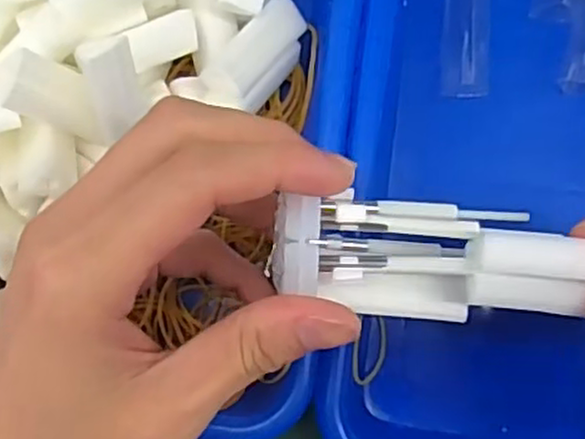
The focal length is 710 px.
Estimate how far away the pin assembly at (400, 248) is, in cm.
20.2
